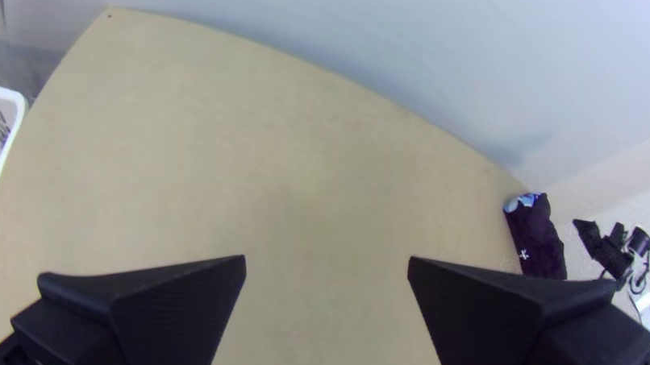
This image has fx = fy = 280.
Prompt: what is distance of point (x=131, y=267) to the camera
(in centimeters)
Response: 22.9 cm

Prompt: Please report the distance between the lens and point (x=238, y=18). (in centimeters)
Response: 38.7 cm

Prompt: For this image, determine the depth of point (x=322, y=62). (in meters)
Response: 0.479 m

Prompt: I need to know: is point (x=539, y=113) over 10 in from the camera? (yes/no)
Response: Yes

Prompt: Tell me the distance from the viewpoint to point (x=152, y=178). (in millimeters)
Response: 272 mm

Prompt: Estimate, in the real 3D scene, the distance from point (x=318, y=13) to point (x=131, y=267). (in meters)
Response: 0.434 m

